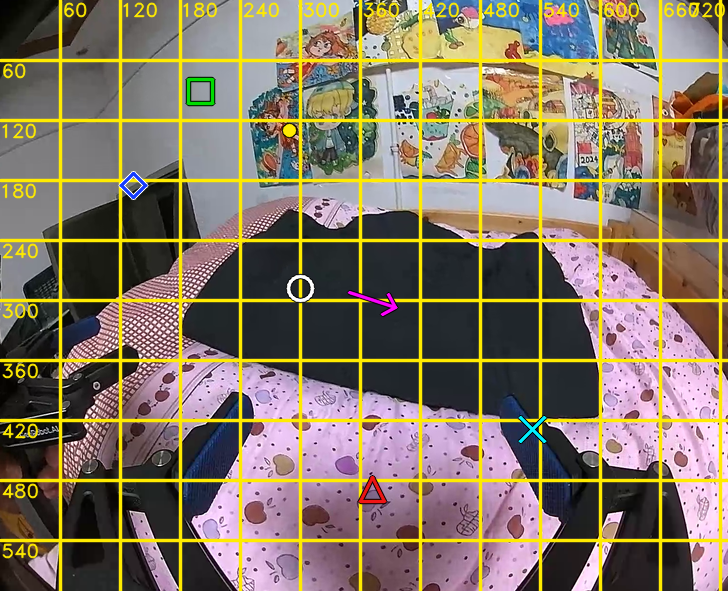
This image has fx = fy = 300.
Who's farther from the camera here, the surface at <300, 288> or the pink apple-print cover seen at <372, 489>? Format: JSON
{"value": "surface at <300, 288>"}
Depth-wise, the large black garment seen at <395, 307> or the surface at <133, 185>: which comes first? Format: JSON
{"value": "large black garment seen at <395, 307>"}
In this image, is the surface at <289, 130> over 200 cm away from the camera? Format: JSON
{"value": false}
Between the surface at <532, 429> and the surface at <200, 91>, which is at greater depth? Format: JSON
{"value": "surface at <200, 91>"}
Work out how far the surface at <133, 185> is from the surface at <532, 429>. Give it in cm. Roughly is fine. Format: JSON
{"value_cm": 214}
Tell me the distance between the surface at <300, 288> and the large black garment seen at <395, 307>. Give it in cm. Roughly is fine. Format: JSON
{"value_cm": 11}
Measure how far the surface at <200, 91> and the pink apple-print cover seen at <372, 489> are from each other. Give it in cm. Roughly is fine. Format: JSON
{"value_cm": 148}
